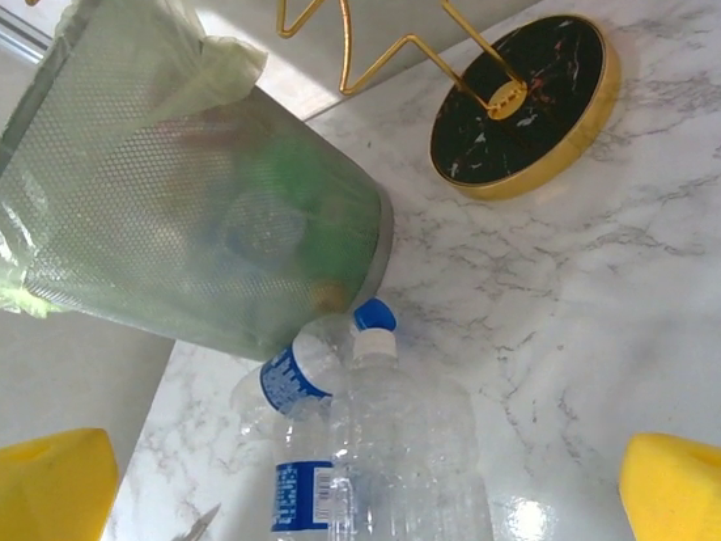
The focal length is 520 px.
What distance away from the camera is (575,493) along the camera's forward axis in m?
0.263

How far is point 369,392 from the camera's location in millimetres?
354

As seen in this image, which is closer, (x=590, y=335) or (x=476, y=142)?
(x=590, y=335)

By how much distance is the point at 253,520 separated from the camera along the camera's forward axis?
445mm

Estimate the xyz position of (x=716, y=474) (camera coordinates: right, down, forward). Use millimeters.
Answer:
(51, 29, 73)

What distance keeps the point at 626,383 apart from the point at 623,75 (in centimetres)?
21.2

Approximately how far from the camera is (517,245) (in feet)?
1.164

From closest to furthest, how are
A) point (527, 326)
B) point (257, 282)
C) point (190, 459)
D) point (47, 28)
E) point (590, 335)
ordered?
point (590, 335) < point (527, 326) < point (257, 282) < point (190, 459) < point (47, 28)

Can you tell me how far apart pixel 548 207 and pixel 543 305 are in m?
0.071

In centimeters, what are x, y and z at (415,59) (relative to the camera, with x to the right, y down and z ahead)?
(6.0, -23.1, 55.8)

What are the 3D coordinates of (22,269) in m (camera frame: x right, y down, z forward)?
(-0.210, -0.001, 0.319)

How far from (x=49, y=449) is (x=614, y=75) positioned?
1.229ft

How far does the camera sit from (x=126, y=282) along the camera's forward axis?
0.351 meters

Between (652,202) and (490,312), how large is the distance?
0.392ft

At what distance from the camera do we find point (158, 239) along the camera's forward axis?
13.29 inches

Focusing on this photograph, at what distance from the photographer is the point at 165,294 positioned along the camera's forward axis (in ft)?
1.212

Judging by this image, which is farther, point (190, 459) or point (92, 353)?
point (92, 353)

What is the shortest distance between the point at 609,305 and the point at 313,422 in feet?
0.694

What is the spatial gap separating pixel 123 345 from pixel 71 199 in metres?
0.518

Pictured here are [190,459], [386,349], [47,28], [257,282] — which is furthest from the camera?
[47,28]

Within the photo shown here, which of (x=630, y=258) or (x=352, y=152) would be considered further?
(x=352, y=152)

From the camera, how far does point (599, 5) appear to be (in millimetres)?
388

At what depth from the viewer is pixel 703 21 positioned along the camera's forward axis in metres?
0.317
